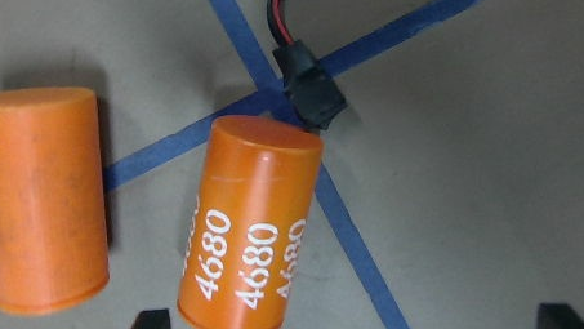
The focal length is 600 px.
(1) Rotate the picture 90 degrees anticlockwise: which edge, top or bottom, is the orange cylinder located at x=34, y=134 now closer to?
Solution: bottom
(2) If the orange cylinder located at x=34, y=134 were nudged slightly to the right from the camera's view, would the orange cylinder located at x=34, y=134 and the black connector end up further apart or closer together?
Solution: closer together
